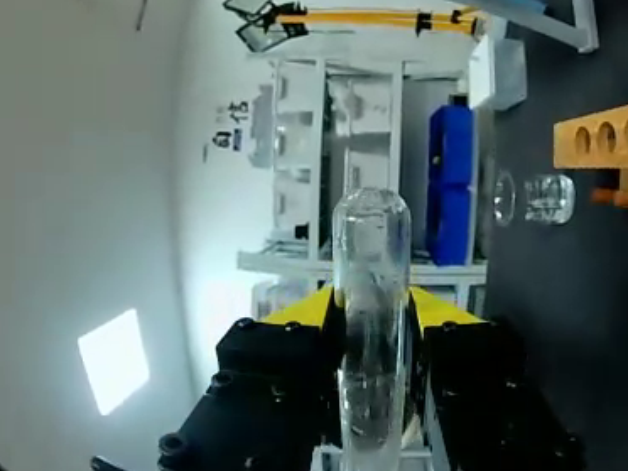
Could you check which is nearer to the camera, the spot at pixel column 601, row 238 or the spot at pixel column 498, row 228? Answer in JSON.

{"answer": "spot at pixel column 601, row 238"}

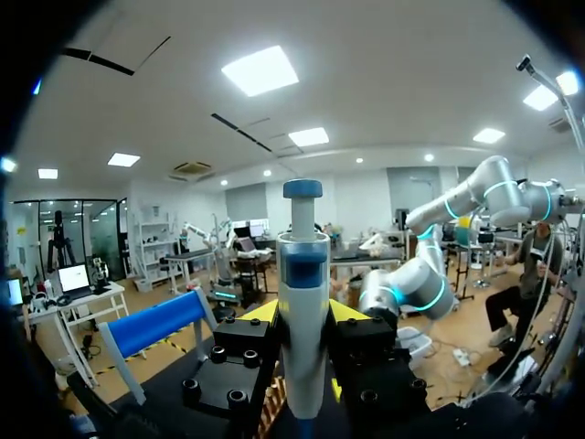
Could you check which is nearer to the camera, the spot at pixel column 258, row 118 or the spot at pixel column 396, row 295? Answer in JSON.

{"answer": "spot at pixel column 396, row 295"}

